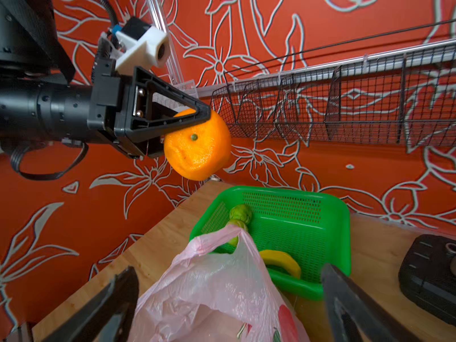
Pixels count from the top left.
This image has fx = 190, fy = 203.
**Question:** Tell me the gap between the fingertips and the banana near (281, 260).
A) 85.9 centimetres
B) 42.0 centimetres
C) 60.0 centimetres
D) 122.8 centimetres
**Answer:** B

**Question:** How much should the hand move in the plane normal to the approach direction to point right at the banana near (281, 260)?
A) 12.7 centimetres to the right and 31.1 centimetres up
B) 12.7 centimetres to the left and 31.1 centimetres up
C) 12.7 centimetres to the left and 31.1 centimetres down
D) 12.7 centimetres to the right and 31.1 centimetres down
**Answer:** D

